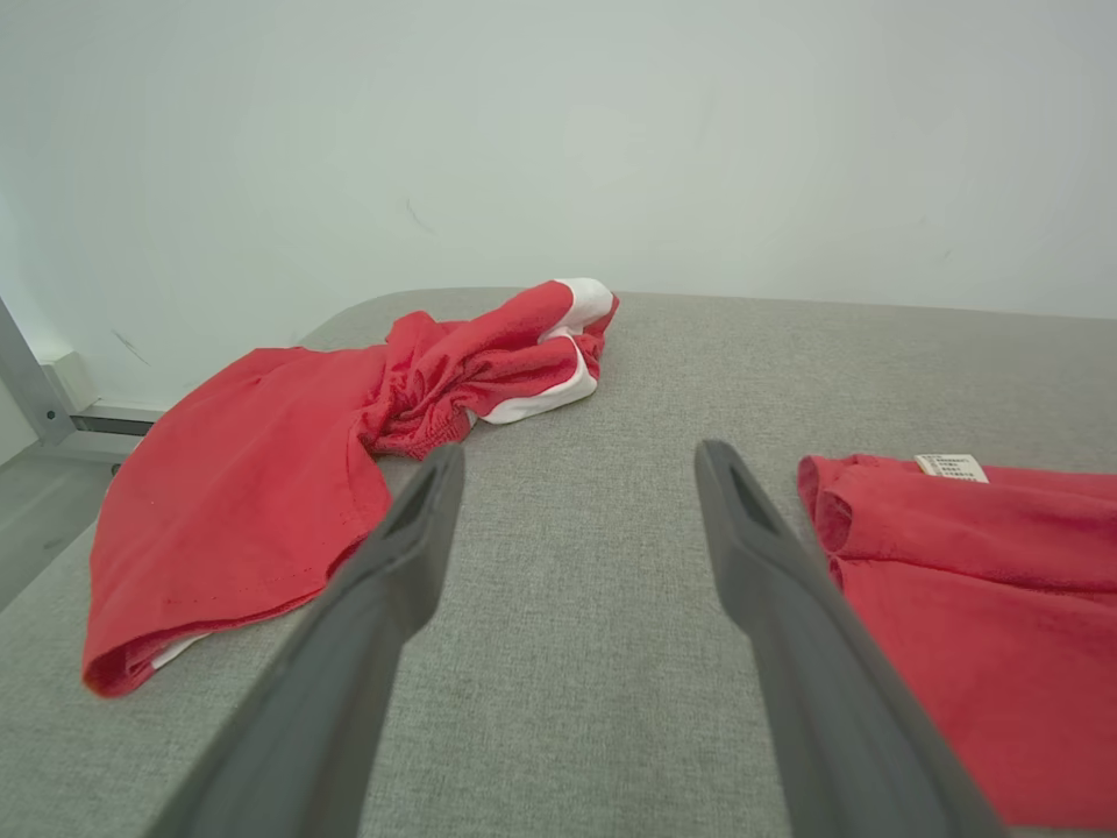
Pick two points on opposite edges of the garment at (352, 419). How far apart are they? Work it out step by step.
Real size ≈ 25.4 cm
Opposite edges: (89, 613), (534, 287)
Size in pixels = √((534 - 89)² + (613 - 287)²) = 552 px
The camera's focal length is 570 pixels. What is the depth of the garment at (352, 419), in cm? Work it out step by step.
Depth = focal length · real size / size in pixels = 570 · 25.4 / 552 = 26.2 cm
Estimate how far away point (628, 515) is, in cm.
25.7
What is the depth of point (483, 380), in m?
0.292
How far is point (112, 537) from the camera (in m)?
0.267
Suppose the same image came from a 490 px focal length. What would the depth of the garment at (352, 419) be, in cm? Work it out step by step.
Depth = focal length · real size / size in pixels = 490 · 25.4 / 552 = 22.5 cm
